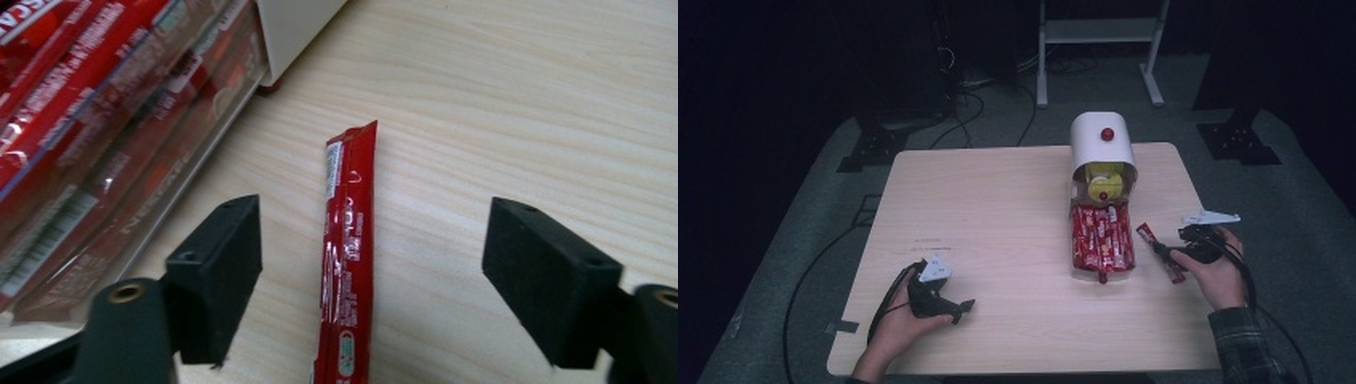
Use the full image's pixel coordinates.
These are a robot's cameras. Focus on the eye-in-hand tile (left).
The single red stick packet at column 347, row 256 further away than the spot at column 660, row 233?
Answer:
no
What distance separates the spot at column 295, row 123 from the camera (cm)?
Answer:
approx. 18cm
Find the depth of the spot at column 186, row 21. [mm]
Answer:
approx. 112mm
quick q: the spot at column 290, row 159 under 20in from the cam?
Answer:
yes
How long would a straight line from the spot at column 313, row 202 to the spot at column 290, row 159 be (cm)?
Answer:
approx. 3cm
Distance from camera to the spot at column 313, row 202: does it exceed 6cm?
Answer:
yes
